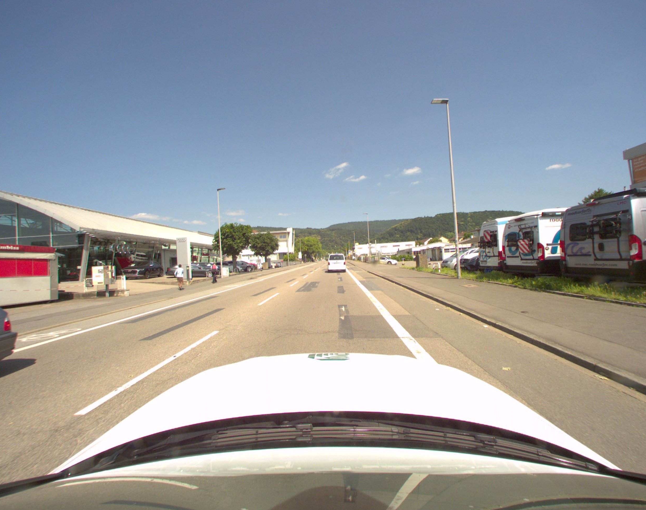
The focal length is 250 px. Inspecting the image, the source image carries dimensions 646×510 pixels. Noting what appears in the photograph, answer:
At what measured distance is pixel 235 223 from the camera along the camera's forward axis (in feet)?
105

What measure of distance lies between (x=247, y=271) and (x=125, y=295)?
64.5 feet

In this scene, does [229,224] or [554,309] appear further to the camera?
[229,224]

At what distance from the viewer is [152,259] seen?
28817 mm

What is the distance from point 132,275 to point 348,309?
22998 millimetres

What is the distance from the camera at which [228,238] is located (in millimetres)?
29767

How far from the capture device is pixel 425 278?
14278mm

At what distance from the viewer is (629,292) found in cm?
580

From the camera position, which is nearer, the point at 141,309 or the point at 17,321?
the point at 17,321

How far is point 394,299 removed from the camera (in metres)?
9.08

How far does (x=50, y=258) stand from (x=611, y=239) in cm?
2198

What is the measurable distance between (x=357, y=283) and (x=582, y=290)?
9.60 m

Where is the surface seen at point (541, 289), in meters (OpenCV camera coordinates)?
(6.72, 1.04, 7.75)

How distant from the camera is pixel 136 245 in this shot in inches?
1038

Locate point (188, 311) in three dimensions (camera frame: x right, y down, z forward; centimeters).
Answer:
(-451, 187, 853)

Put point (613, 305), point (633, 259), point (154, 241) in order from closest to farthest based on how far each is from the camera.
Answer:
1. point (613, 305)
2. point (633, 259)
3. point (154, 241)

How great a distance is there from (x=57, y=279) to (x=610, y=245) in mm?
22017

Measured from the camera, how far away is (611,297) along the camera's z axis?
587 cm

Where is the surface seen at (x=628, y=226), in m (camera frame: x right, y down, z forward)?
(7.38, -0.68, 6.08)

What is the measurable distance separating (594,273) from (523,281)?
1966 millimetres

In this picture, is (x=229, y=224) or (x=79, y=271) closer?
(x=79, y=271)

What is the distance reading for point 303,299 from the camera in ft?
30.7

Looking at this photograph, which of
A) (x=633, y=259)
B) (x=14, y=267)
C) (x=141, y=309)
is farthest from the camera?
(x=14, y=267)
